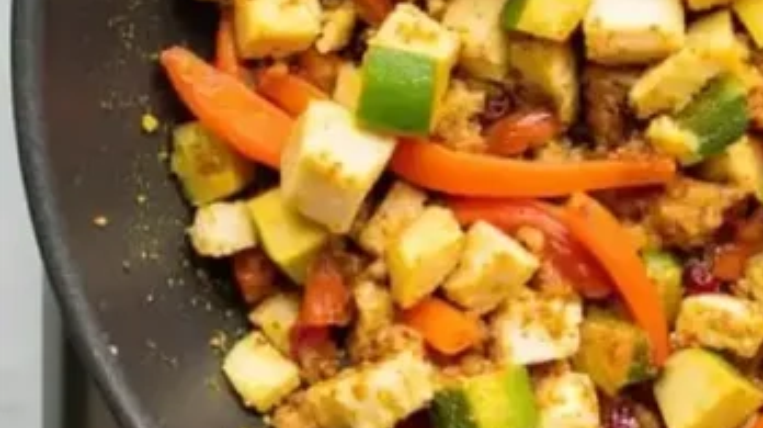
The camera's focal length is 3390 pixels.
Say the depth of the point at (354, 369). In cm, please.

Estimated at 74.7 centimeters.

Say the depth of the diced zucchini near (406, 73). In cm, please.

Estimated at 72.3 centimeters.

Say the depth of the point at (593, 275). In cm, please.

Estimated at 74.9 centimeters.

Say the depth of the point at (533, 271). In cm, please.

Estimated at 74.1 centimeters.

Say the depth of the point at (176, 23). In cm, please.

Estimated at 75.2 centimeters.

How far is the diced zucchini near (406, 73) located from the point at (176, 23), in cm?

Best guess: 6.3 centimeters.

